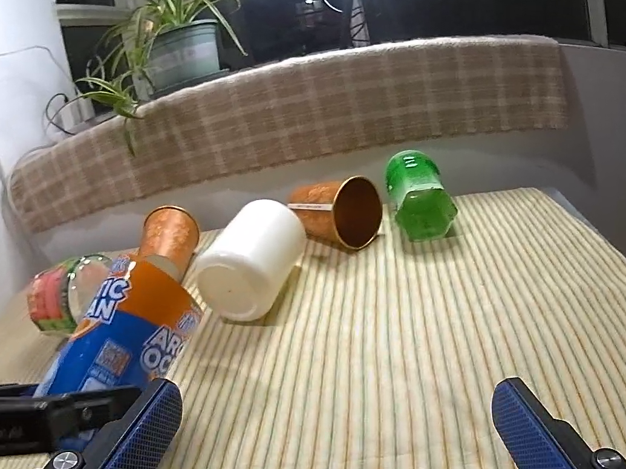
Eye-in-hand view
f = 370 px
Starting your eye at the copper cup at (345, 213) in the image and moving it to the white cup at (241, 273), does your gaze move right or left? Answer: left
If a spotlight sweeping sideways lit the copper cup at (345, 213) first and then the white cup at (241, 273), which way was it moving, right or left? Answer: left
